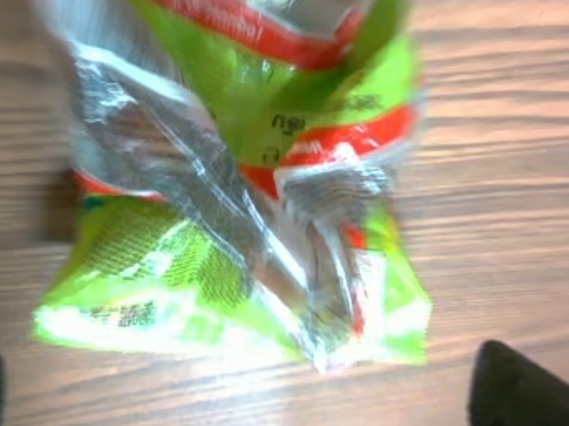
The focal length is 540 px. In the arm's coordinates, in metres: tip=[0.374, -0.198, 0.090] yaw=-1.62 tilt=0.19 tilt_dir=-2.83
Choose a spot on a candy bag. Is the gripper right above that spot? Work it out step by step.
Candy bag: at (248, 90)
Going straight down, the gripper lands at: (214, 202)
Error right in the picture: about 0.010 m
Error up in the picture: about 0.018 m
Picture right, in the arm's axes = (cos(yaw), sin(yaw)) = (cos(-1.62), sin(-1.62)) = (-0.049, -0.999)
Picture up, in the arm's axes = (-sin(yaw), cos(yaw)) = (0.999, -0.049)
Move = error right * picture right + error up * picture up = 0.010 * (-0.049, -0.999) + 0.018 * (0.999, -0.049) = (0.017, -0.011) m
Goal = tip + move = (0.374, -0.198) + (0.017, -0.011) = (0.391, -0.209) m
Length of the move = sqrt(0.017^2 + (-0.011)^2) = 0.02025 m
Lined up (within 0.02 m)? 0.02025 >= 0.02, so no
